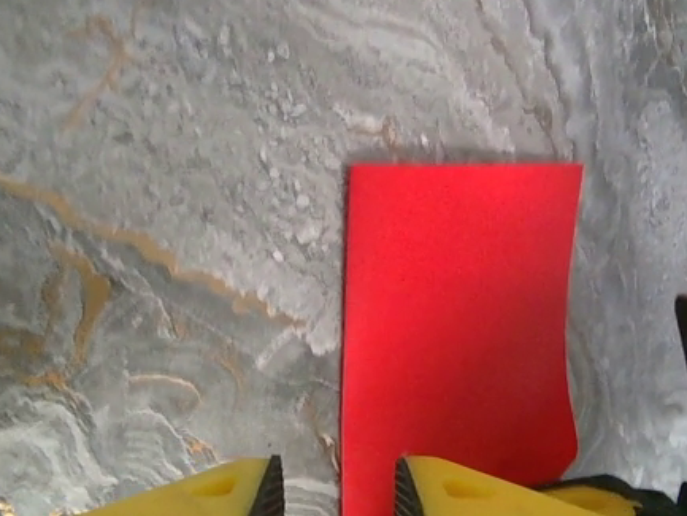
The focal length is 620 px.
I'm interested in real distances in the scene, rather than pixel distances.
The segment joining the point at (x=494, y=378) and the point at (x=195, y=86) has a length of 12.3 cm.
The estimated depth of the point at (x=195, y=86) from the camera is 12.0 cm.
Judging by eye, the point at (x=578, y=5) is 19.2 cm from the camera.
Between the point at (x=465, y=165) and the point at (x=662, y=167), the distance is 11.1 cm.
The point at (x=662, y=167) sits 23.7 cm from the camera.
